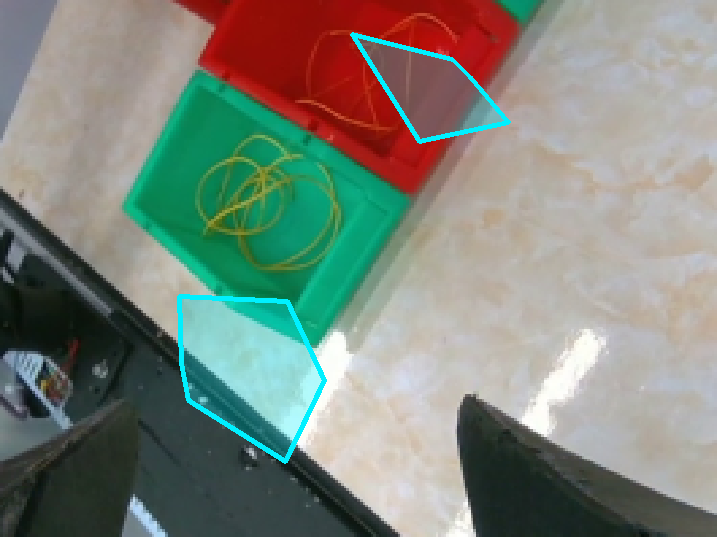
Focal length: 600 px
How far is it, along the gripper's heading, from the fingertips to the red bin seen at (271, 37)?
36.7 cm
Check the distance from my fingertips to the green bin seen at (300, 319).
25.5 cm
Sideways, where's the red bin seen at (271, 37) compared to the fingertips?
2.7 cm left
